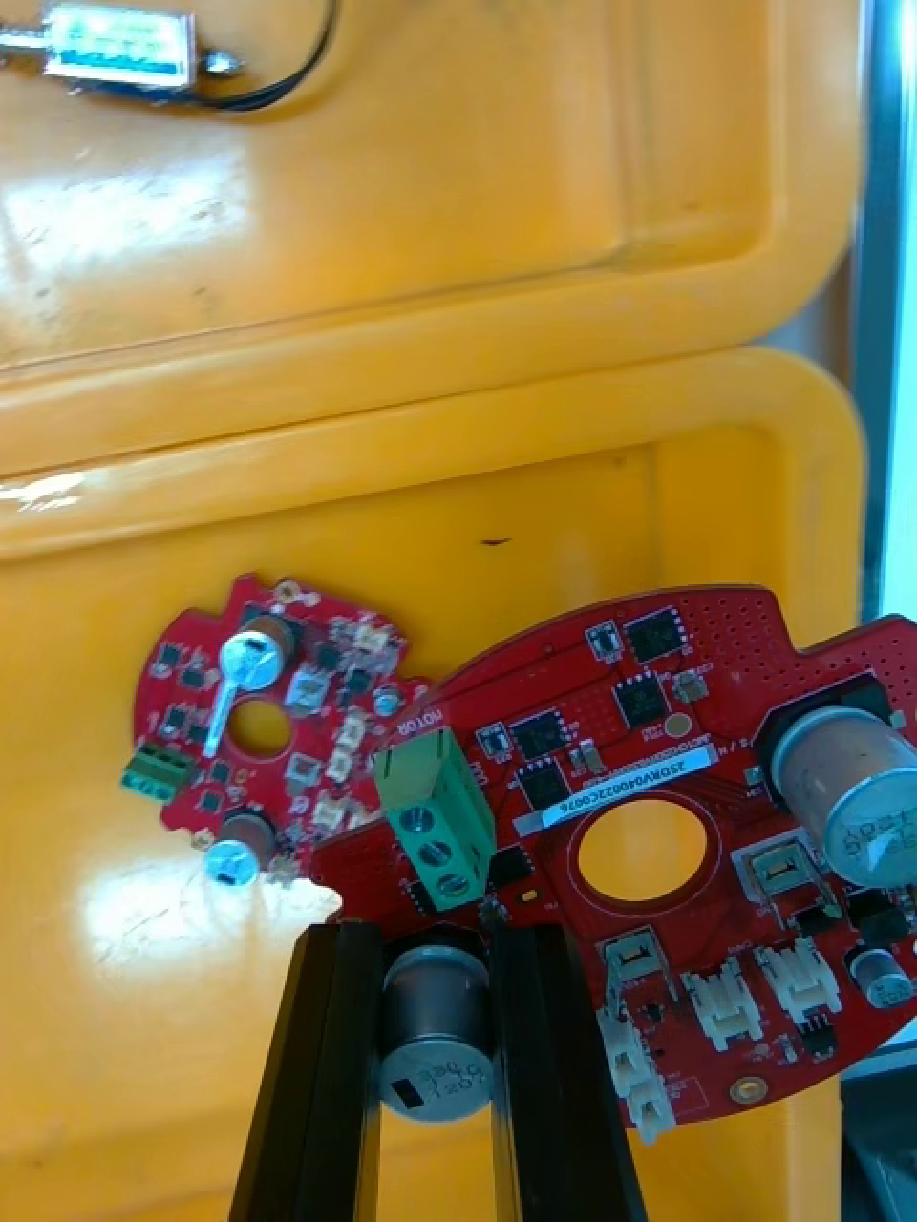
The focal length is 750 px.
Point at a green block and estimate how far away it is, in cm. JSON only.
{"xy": [161, 774], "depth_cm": 21.1}
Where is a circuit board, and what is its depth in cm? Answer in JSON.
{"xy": [339, 690], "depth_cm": 21.2}
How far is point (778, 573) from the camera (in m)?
0.157
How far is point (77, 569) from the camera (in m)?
0.205
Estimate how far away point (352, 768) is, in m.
0.215
